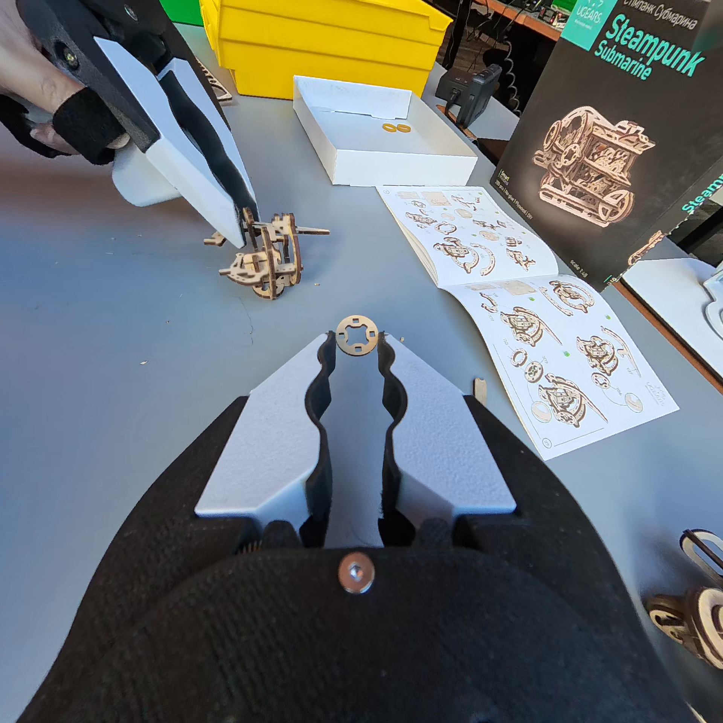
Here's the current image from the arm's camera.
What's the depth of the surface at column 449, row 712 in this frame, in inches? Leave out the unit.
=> 1.5
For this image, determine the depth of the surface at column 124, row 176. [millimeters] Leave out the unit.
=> 177
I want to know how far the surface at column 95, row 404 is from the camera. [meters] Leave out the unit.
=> 0.155
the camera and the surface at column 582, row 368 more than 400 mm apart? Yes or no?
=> No
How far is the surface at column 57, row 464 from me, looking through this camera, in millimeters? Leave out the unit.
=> 138
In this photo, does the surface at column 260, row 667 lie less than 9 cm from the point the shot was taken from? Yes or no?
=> Yes
